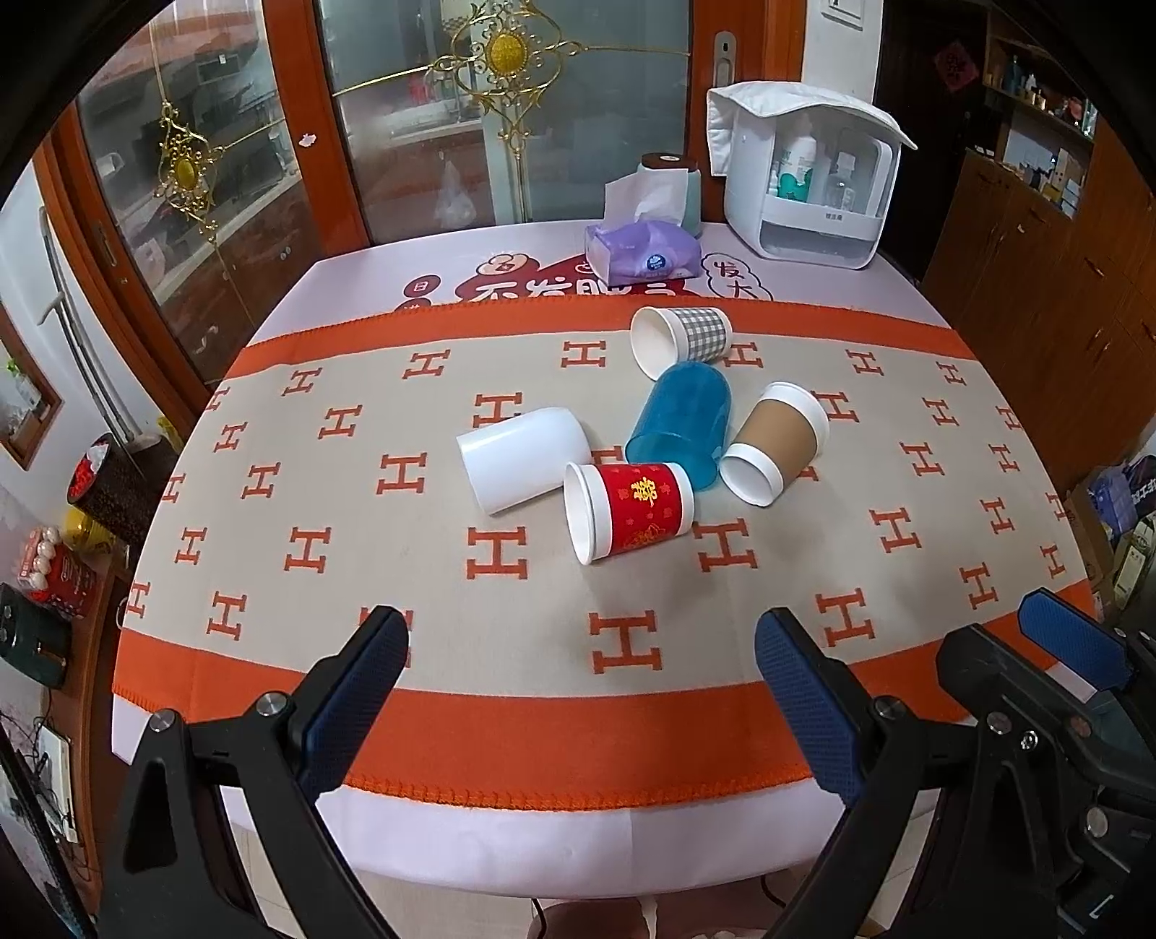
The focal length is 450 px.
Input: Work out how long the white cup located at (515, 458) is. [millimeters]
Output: 92 millimeters.
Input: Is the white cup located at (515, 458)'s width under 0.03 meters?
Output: No.
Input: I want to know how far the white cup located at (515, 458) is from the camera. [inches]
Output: 12.5 inches.
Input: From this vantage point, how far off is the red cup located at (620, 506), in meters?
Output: 0.282 meters.
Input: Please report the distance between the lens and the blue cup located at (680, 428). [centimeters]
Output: 31.5 centimeters.
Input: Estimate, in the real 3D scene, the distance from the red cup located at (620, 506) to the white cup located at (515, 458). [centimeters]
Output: 8.7 centimeters.
